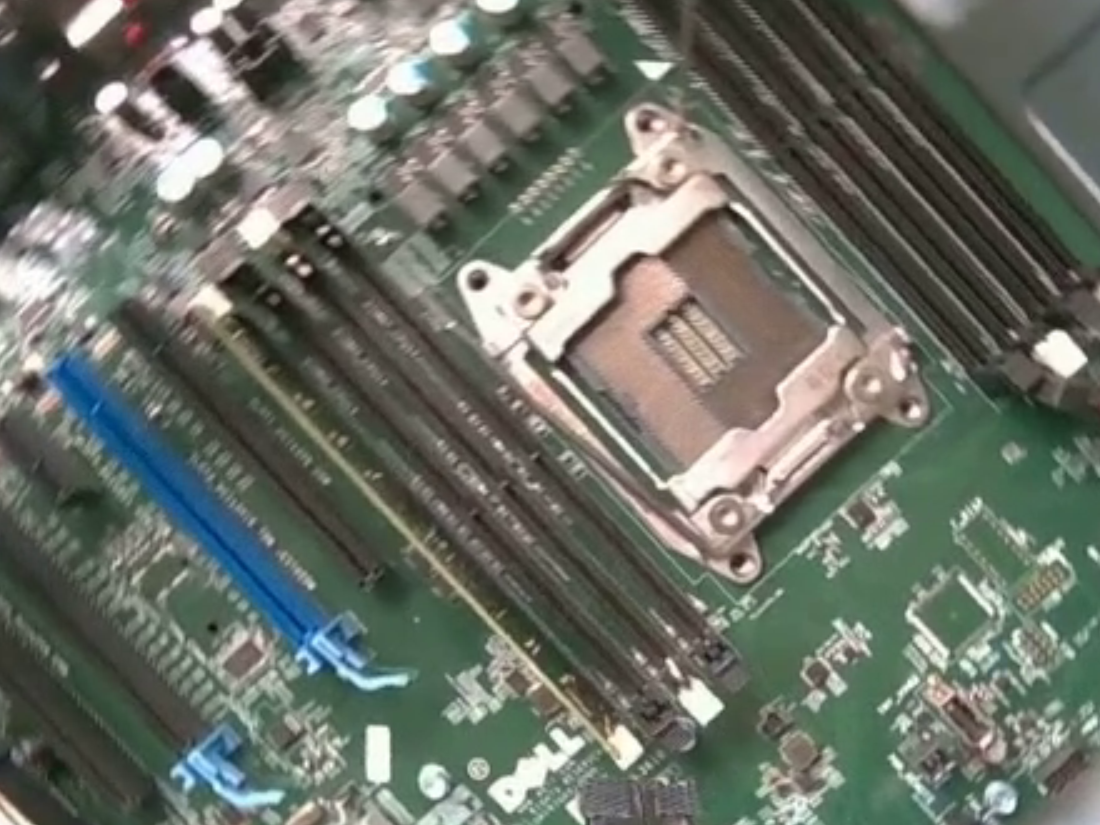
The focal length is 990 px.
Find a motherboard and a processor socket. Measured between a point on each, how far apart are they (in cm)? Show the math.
Motherboard: pixel (491, 396), depth ≈ 23.9 cm
Processor socket: pixel (691, 338), depth ≈ 24.0 cm
Offset in the image plane ≈ 5.1 cm
Depth offset = 24.0 − 23.9 = 0.1 cm
Total distance = √(offset in the image plane² + depth offset²) = √(5.1² + 0.1²) = 5.1 cm
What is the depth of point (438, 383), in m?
0.24
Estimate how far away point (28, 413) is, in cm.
24.4
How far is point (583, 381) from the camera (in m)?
0.24
